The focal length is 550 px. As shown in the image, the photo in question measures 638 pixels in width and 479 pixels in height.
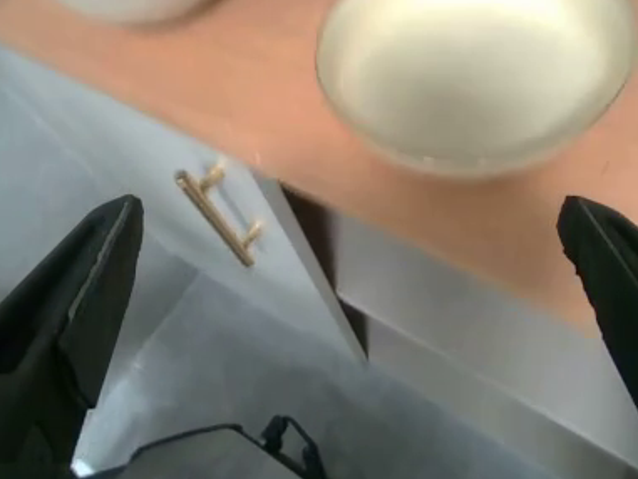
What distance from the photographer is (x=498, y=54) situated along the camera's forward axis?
0.284 metres

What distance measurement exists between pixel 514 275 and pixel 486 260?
0.046ft

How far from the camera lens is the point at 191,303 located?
3.766ft

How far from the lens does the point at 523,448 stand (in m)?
0.915

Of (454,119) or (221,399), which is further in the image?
(221,399)

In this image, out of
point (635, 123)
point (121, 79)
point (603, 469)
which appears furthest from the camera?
point (603, 469)

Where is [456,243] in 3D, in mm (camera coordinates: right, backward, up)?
(64, -258, -2)

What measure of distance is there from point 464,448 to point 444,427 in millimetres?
45

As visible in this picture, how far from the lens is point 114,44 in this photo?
374 millimetres

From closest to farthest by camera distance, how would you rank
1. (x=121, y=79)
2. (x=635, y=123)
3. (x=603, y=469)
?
1. (x=635, y=123)
2. (x=121, y=79)
3. (x=603, y=469)

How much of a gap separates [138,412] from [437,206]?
3.169 ft

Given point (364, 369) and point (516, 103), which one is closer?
point (516, 103)

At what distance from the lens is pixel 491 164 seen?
0.788 feet

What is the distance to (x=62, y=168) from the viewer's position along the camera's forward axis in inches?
30.86

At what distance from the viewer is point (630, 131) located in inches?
10.01

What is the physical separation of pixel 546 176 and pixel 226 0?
0.776ft

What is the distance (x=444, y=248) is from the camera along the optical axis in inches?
10.21

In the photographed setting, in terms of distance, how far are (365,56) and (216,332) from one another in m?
0.887

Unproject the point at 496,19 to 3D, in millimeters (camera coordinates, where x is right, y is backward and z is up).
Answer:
(96, -293, 120)

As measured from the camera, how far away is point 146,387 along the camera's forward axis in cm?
108.7

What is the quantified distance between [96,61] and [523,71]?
0.913 feet

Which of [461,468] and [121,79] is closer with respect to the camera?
[121,79]

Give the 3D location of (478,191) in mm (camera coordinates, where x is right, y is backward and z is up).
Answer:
(76, -263, 23)
